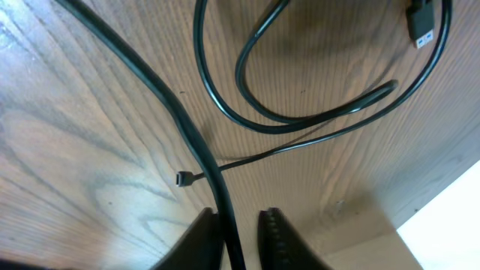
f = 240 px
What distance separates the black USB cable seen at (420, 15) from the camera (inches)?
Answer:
about 6.3 in
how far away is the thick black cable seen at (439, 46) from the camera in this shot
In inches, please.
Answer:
about 6.7 in
